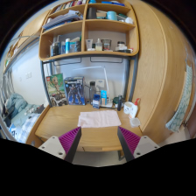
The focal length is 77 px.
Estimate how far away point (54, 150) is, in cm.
6.3
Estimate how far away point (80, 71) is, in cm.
81.8
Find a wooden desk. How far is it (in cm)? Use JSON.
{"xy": [61, 118], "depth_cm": 64.8}
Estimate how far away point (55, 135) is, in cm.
47.8
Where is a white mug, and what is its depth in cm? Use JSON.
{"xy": [127, 108], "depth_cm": 66.6}
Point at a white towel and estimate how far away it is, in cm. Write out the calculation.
Pixel: (100, 118)
Endpoints: (79, 119), (119, 119)
Apparent size = 119 - 79 = 40 px
True size: about 35.7 cm
Distance from the camera = focal length * true size / apparent size = 77 * 35.7 / 40 = 68.7 cm
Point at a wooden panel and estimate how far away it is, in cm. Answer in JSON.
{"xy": [157, 79], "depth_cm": 33.1}
